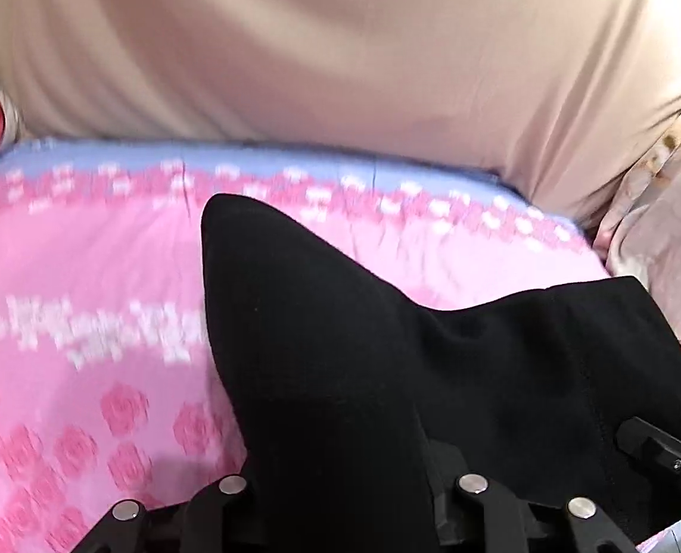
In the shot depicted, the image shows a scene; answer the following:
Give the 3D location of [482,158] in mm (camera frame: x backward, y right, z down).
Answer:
(-611, 255, -223)

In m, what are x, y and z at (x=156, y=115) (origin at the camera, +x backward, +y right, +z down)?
(-0.484, -0.287, -0.260)

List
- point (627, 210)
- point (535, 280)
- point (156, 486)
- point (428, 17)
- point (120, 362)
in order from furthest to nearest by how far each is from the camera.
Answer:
point (627, 210) → point (535, 280) → point (428, 17) → point (120, 362) → point (156, 486)

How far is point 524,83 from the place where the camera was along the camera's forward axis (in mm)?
474

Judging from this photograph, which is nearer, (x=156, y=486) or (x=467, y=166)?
(x=156, y=486)

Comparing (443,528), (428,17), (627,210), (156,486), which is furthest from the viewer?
(627,210)

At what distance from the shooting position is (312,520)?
0.062m

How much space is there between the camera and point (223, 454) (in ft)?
0.689

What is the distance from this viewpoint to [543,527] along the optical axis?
0.059m

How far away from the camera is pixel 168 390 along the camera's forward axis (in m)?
0.236

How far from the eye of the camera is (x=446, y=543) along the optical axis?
0.058m

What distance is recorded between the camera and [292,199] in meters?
0.490

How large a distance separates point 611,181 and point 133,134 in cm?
92.4

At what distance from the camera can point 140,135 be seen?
50.9 centimetres

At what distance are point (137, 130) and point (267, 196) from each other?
0.887ft

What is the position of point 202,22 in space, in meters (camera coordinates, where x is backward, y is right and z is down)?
(-0.353, -0.172, -0.323)

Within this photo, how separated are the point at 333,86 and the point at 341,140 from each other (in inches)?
4.46

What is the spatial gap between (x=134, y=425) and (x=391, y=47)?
0.499m

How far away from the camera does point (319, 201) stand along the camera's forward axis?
1.643 ft

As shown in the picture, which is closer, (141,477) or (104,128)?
(141,477)

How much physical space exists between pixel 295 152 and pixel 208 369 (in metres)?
0.439

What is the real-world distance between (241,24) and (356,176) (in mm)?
305

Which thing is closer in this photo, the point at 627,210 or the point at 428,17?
the point at 428,17
